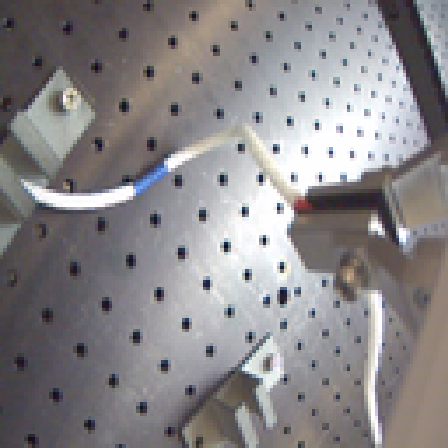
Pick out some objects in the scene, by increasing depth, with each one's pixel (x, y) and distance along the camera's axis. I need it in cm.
- metal bracket: [40, 138], 14.3 cm
- white cable: [57, 201], 16.6 cm
- metal bracket: [229, 414], 21.6 cm

